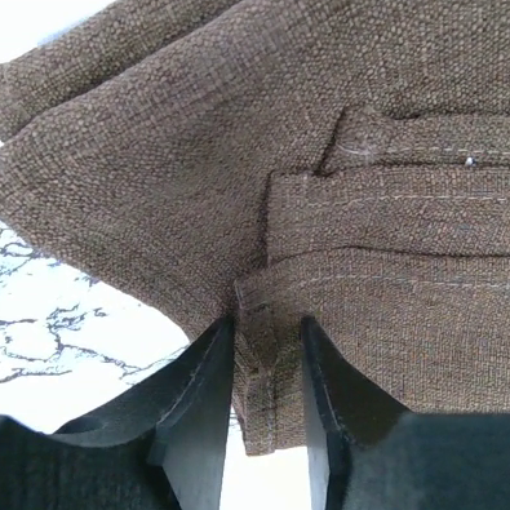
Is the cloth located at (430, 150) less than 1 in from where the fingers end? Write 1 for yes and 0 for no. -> 0
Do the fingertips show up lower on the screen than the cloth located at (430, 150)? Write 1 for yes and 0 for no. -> 1
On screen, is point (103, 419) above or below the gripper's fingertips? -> below
